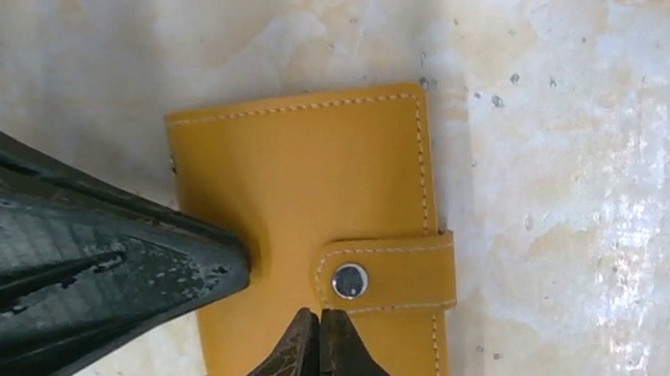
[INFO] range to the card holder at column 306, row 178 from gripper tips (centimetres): 4.1
